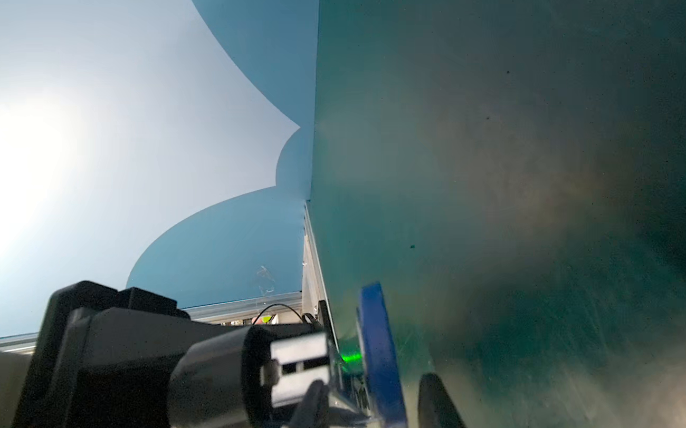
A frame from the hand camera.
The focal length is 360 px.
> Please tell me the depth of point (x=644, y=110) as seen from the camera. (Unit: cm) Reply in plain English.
Looking through the camera, point (x=644, y=110) is about 8.6 cm away.
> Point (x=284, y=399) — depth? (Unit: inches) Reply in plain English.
Along the camera's viewing axis, point (x=284, y=399) is 4.1 in out.
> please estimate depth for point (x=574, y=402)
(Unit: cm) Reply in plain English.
Point (x=574, y=402) sits 11.8 cm from the camera.
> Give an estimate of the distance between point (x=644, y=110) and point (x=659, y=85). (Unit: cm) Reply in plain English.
distance from point (x=644, y=110) to point (x=659, y=85) is roughly 0.7 cm
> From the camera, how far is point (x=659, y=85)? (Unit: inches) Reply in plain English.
Point (x=659, y=85) lies at roughly 3.2 in from the camera.
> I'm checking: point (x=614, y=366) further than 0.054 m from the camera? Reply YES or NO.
YES
